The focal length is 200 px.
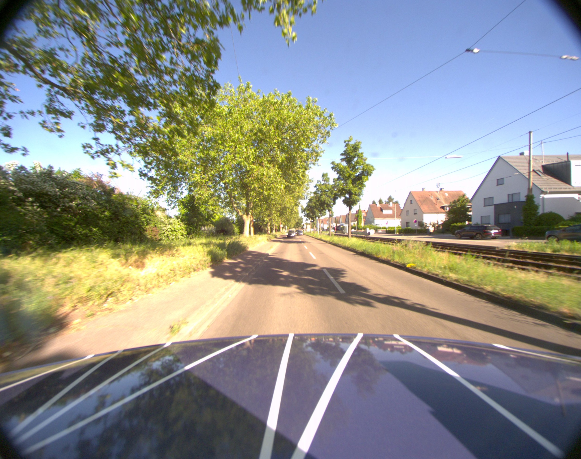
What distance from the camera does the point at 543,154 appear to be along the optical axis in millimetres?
29328

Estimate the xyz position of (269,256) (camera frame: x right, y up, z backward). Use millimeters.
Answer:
(-1480, -1629, -13646)

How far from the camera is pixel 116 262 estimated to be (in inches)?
230

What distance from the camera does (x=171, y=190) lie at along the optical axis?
710 inches

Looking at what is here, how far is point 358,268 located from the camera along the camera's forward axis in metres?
8.23

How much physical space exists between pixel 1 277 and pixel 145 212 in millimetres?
12694

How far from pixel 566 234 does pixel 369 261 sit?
18.3m

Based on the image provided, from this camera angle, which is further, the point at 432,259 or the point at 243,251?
the point at 243,251

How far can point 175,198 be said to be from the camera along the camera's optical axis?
62.0 feet

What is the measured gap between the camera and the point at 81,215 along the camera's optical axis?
10.4m

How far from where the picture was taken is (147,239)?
1450 centimetres

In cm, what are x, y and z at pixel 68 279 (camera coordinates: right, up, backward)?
(-449, -97, -411)

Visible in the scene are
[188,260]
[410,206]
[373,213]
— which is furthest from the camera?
[373,213]

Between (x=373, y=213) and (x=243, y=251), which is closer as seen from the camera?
(x=243, y=251)

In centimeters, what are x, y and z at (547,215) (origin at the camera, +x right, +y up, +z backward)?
(2628, 168, -2098)

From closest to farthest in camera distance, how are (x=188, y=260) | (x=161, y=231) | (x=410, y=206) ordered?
(x=188, y=260), (x=161, y=231), (x=410, y=206)

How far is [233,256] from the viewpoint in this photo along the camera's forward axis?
37.8 ft

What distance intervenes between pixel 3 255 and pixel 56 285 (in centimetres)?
660

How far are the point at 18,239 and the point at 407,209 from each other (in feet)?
206

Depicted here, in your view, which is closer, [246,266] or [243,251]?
[246,266]

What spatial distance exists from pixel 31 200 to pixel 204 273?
861 cm

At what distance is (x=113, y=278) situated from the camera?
4507mm

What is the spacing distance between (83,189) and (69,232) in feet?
7.43
